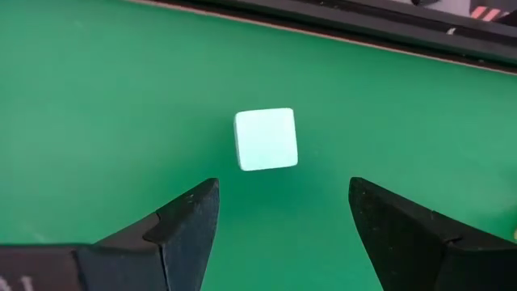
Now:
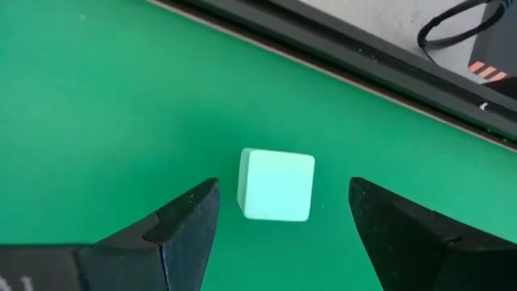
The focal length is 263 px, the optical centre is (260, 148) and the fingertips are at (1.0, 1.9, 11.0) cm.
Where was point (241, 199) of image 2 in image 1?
[237, 156]
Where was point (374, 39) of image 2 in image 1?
out of view
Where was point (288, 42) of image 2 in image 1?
[261, 10]
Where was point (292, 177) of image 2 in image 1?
[275, 129]
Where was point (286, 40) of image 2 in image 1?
[257, 8]
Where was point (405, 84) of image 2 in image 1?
[372, 26]
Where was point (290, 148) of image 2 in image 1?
[273, 106]
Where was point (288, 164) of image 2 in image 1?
[270, 119]
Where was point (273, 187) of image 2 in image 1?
[260, 140]
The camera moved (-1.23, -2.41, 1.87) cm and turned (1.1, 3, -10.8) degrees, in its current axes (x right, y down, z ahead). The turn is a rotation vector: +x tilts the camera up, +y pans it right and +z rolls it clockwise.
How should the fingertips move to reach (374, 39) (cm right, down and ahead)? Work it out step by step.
Same point in image 1: out of view, so can't triangulate
Depth by eye ≈ 13.3 cm
Right of the camera = (x - centre x) * depth / focal length = (374 - 260) * 13.3 / 263 = 5.8 cm
Down from the camera = (y - centre y) * depth / focal length = (39 - 148) * 13.3 / 263 = -5.5 cm
Offset = (right, down, depth) - fingertips = (5.8, -5.5, 13.3) - (1.0, 1.9, 11.0) = (4.8, -7.4, 2.3) cm
Between the fingers? no
